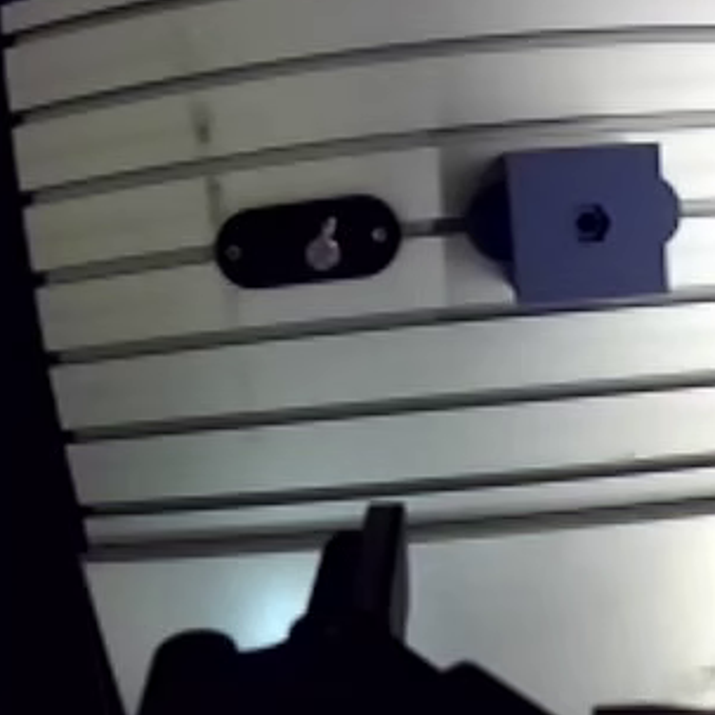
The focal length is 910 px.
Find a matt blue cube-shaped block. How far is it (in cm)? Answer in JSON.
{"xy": [588, 222], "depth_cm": 43.4}
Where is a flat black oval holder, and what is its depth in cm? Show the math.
Pixel: (258, 251)
Edges: (213, 254), (403, 230)
Span in pixels = √((403 - 213)² + (254 - 230)²) = 192 px
True span ≈ 10.7 cm
Distance from the camera = focal length × true span / span in pixels = 910 × 10.7 / 192 = 50.7 cm
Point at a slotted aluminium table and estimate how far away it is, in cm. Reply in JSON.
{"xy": [654, 414], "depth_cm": 52.4}
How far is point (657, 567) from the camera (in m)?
0.541
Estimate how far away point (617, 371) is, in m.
0.517
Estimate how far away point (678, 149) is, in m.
0.481
